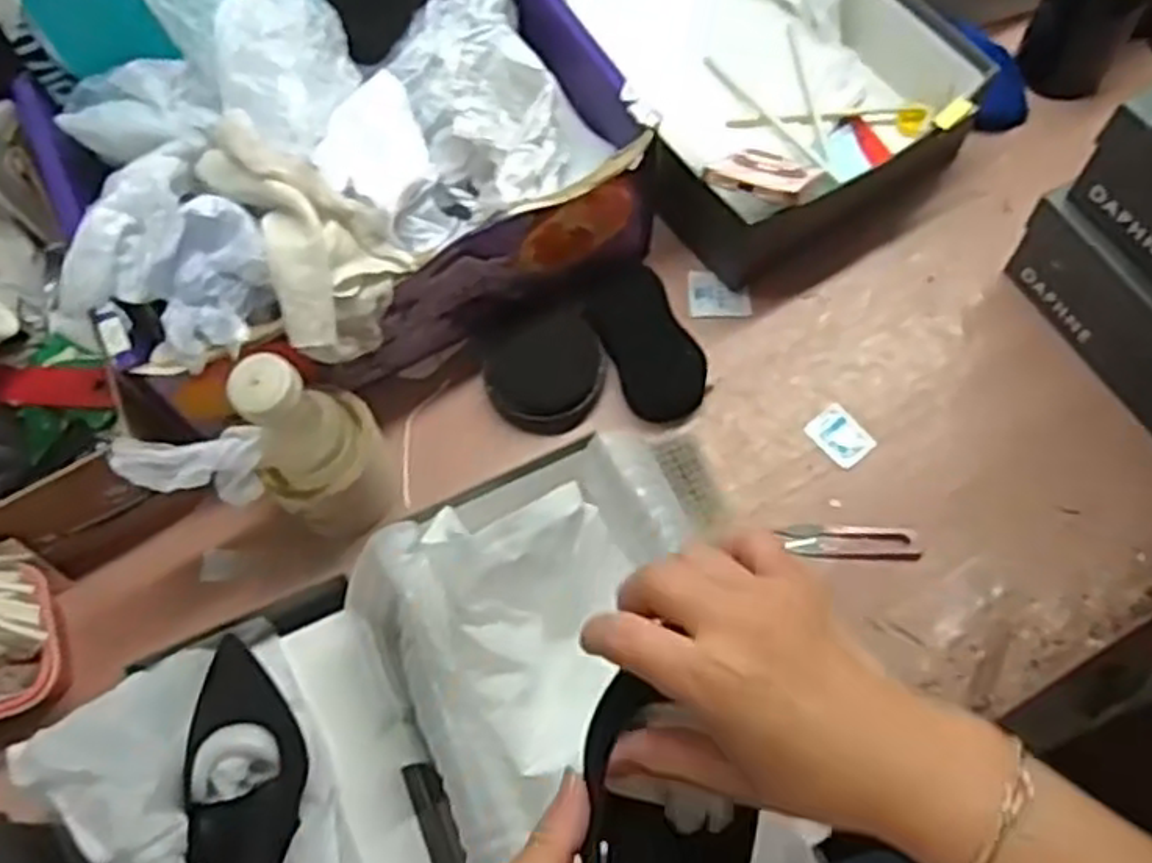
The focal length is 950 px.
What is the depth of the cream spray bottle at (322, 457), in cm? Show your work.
Endpoints: (276, 353), (349, 539)
Real size ≈ 13.4 cm
Apparent size = √((349 − 276)² + (539 − 353)²) = 200 px
Depth = focal length × real size ÷ apparent size = 950 × 13.4 ÷ 200 = 63.6 cm
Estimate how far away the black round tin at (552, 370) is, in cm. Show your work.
Endpoints: (548, 307), (548, 437)
Real size ≈ 10.0 cm
Apparent size = 437 − 307 = 130 px
Depth = focal length × real size ÷ apparent size = 950 × 10.0 ÷ 130 = 73.1 cm
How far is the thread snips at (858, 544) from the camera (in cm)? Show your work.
Endpoints: (780, 543), (917, 544)
Real size ≈ 9.8 cm
Apparent size = √((917 − 780)² + (544 − 543)²) = 137 px
Depth = focal length × real size ÷ apparent size = 950 × 9.8 ÷ 137 = 68.0 cm
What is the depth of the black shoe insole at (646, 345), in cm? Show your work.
Endpoints: (616, 268), (685, 424)
Real size ≈ 13.3 cm
Apparent size = √((685 − 616)² + (424 − 268)²) = 171 px
Depth = focal length × real size ÷ apparent size = 950 × 13.3 ÷ 171 = 73.9 cm
